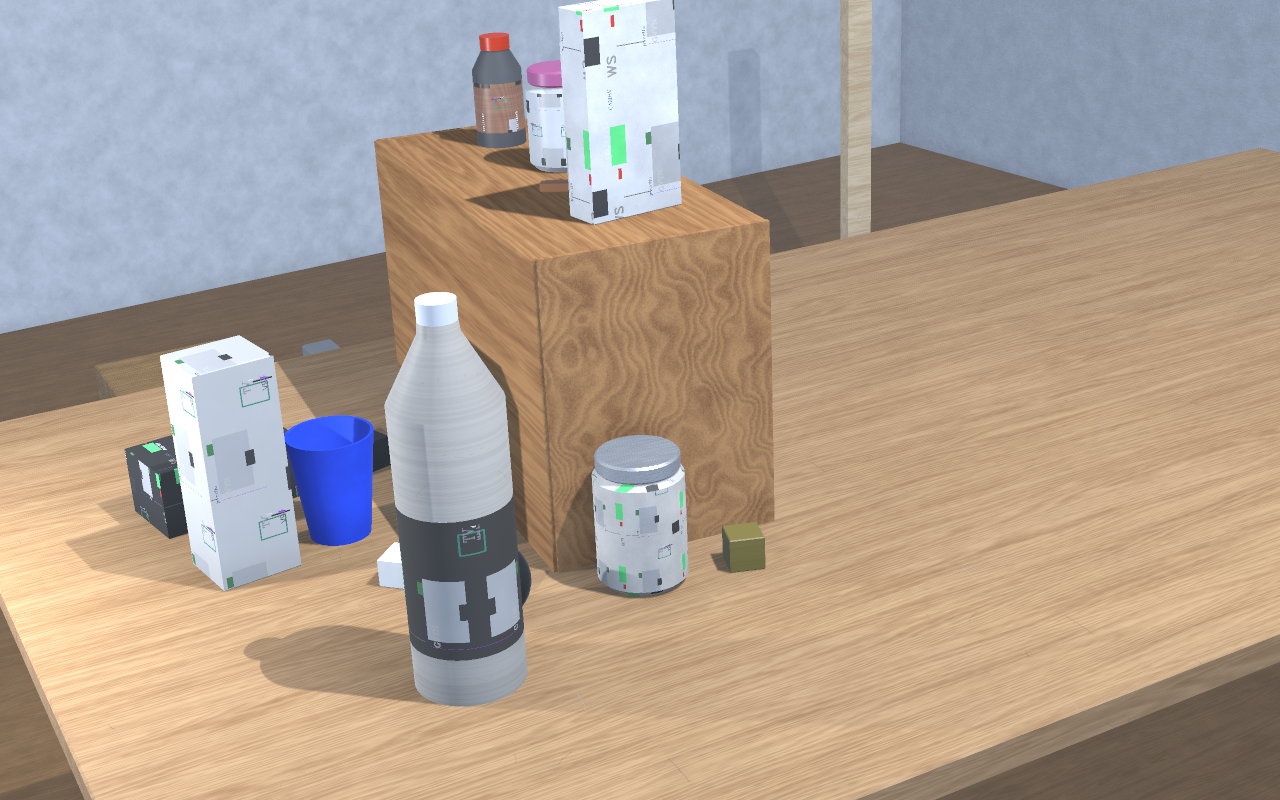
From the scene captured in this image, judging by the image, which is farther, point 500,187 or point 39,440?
point 39,440

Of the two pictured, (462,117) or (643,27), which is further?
(462,117)

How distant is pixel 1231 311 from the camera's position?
6.643ft

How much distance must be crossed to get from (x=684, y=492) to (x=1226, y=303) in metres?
0.920

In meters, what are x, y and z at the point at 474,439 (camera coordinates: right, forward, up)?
(-0.118, 1.227, -0.028)

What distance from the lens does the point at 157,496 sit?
158.4 cm

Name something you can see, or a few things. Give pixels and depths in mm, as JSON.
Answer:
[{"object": "bottle", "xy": [455, 515], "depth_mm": 1242}, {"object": "box", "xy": [232, 460], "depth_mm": 1459}]

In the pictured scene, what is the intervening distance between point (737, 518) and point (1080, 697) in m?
0.382

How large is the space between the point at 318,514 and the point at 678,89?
4308 mm

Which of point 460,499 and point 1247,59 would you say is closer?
point 460,499

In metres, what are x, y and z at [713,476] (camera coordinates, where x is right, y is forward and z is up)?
(0.065, 1.526, -0.068)

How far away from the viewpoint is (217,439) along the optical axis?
4.741 feet

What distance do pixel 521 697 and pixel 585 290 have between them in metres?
0.336

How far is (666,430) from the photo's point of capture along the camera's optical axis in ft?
4.891

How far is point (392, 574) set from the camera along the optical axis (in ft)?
4.845

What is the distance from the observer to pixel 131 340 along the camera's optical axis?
4643mm

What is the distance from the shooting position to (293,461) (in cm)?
153.5

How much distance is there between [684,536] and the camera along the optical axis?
145.1 centimetres
